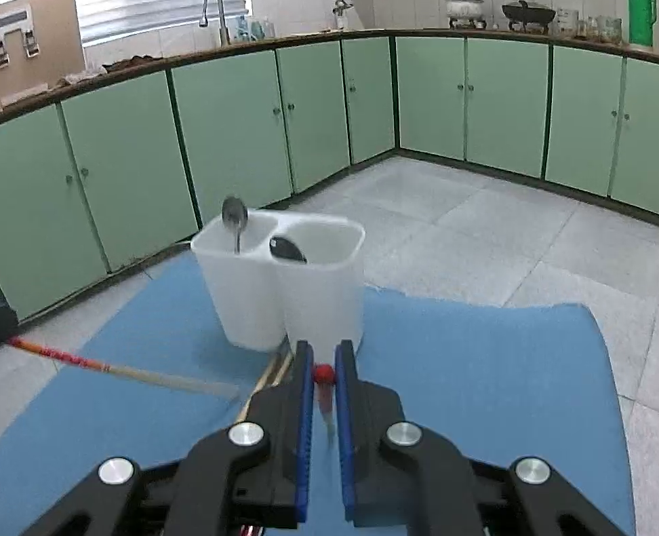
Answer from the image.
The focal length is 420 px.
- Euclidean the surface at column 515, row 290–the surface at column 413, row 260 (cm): 38.7
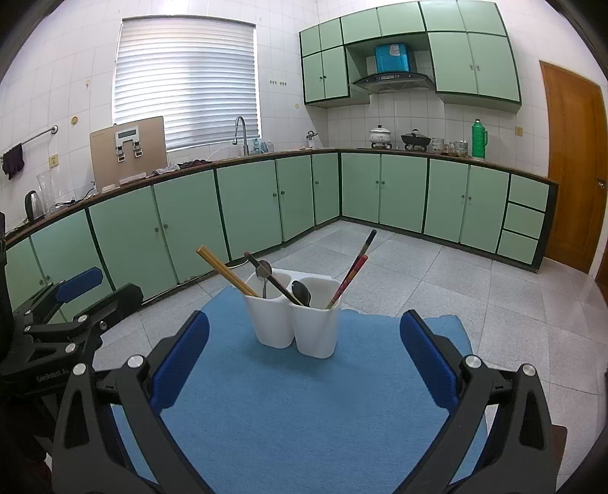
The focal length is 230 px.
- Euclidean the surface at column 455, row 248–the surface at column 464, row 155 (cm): 81.7
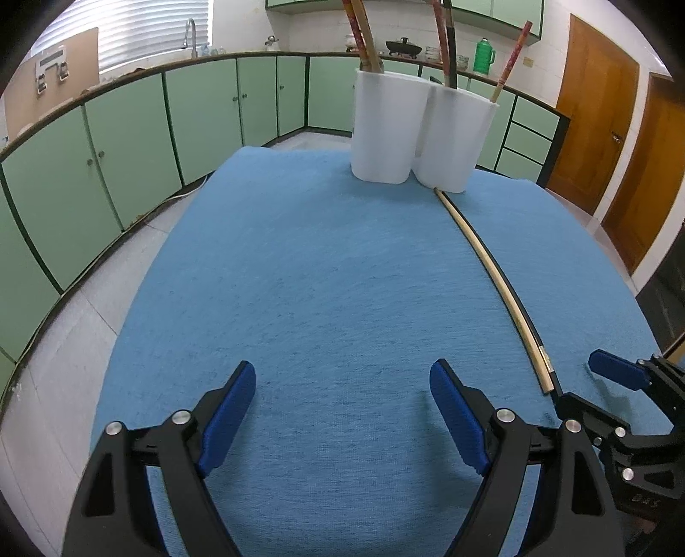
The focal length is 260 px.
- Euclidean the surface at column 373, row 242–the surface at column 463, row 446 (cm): 15.9
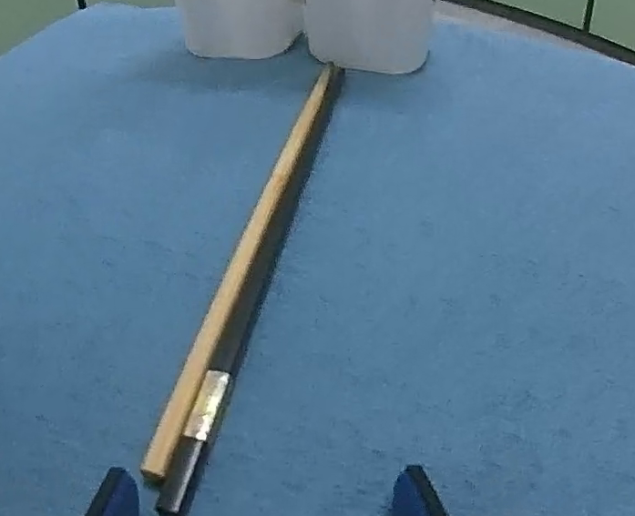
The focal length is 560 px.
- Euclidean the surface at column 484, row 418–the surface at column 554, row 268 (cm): 6.9
